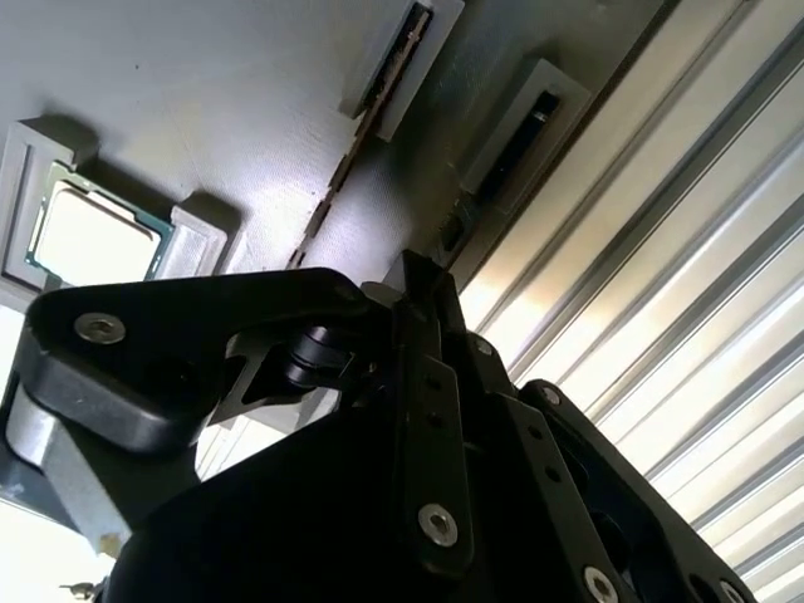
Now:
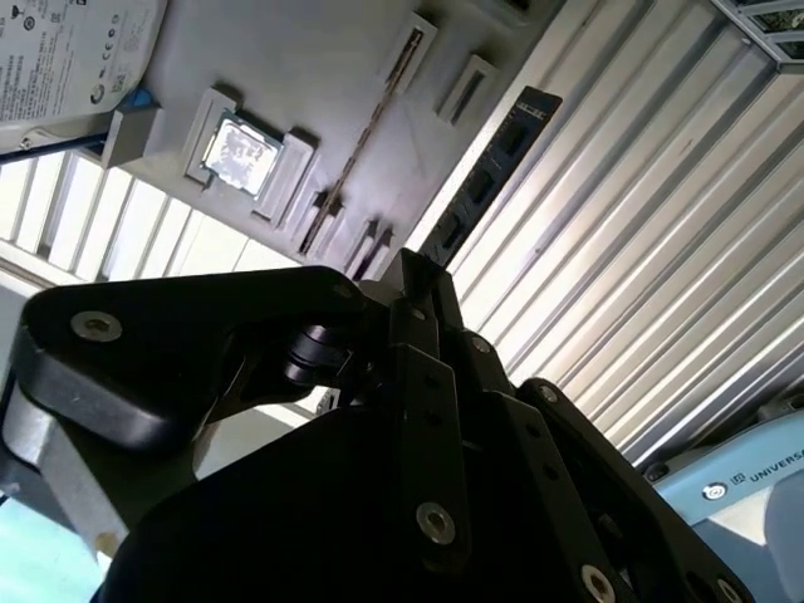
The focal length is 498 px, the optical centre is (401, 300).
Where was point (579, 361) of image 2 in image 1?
hidden
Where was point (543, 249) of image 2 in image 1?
[631, 388]
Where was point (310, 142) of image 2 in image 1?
[223, 221]
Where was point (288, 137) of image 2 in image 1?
[179, 214]
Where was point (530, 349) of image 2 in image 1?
hidden
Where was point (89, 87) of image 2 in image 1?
out of view
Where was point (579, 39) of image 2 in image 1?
[739, 30]
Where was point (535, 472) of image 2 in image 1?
on the gripper
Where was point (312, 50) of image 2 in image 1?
[217, 51]
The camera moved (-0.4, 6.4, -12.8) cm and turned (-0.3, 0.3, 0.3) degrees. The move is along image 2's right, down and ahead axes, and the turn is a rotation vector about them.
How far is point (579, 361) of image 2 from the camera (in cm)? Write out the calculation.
Match in image 1: hidden, so can't triangulate
Depth ≈ 35.2 cm
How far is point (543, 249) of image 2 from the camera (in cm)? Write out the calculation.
Match in image 1: (631, 388)
Lens distortion: small
With the camera's turn undone = (631, 388) rotated by (0.3, -0.3, -0.3) degrees = (628, 384)
Shift in y = 384 − 249 = 135 px
Pixels from centre = 384 − 300 = 84 px
Depth = (focal length × move down − pixels from centre × move ahead) / shift = (498 × 6.4 − 84 × (-12.8)) / 135 = (3187.2 − (-1075.2)) / 135 = 4262.4 / 135 = 31.6 cm
